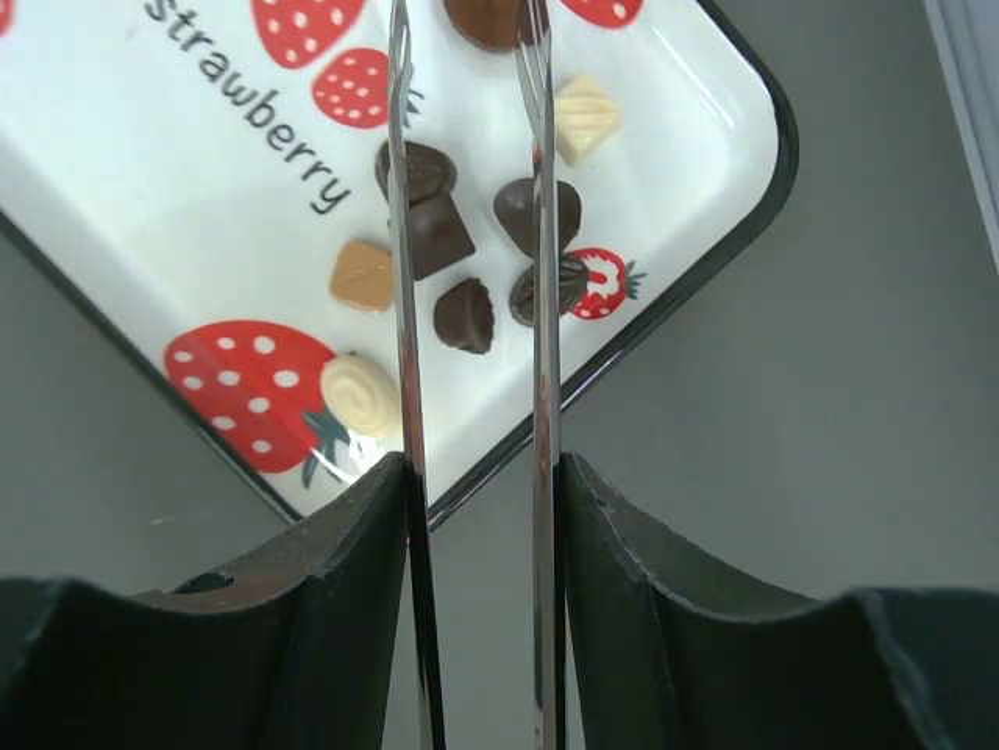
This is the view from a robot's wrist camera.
Suppose you stand behind the camera facing the same way. Which shoulder, left or right, is the white strawberry-print tray at [189, 167] farther from?
A) right
B) left
A) right
Treating the picture as a map oriented with south at the top, which is further south: the pale cream chocolate at [587, 116] or the tan square at [362, 285]?
A) the pale cream chocolate
B) the tan square
A) the pale cream chocolate
For an observer opposite the camera and looking at it, does the pale cream chocolate at [587, 116] appear to the right of the tan square at [362, 285]?
A) yes
B) no
B) no
To put the pale cream chocolate at [587, 116] on the opposite side of the tan square at [362, 285] in the camera's view, should it be moved left or right?
A) right
B) left
B) left
Suppose a robot must pull the white strawberry-print tray at [189, 167], not push it, so it lines up with the image centre. Which side of the white strawberry-print tray at [189, 167] should the gripper hold, left or right?
A) right
B) left
A) right
